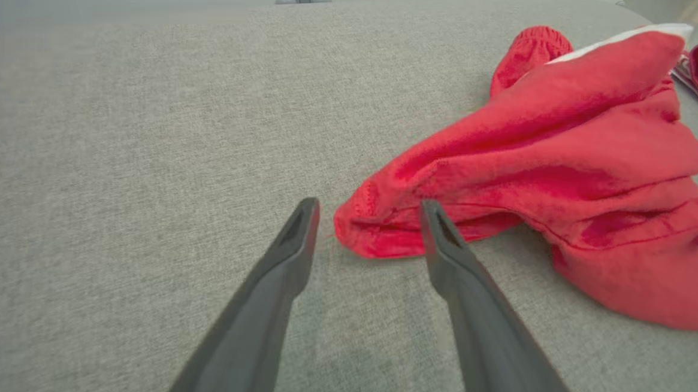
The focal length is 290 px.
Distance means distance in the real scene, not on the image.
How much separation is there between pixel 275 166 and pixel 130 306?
90mm

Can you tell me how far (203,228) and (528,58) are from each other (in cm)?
22.2

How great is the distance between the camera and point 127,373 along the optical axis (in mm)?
111

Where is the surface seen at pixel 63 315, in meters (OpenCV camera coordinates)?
(-0.115, 0.048, 0.117)

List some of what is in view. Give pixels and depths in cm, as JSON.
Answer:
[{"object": "garment", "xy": [546, 164], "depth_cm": 11.3}]

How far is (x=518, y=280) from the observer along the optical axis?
0.148 meters

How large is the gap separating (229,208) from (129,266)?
48 mm

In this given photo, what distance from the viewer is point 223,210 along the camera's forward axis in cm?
14.7

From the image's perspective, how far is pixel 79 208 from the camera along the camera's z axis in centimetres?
14.0

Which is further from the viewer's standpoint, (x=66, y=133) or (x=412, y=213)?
(x=66, y=133)

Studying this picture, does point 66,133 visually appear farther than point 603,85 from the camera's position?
Yes

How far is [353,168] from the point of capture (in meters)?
0.169

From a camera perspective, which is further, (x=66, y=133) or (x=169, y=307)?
(x=66, y=133)

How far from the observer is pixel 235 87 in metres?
0.194

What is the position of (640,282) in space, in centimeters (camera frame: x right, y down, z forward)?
(13.4, 4.0, 12.5)

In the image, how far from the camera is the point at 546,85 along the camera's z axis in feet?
0.424

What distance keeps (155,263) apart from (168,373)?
0.150ft

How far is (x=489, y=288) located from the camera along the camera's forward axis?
0.070 meters
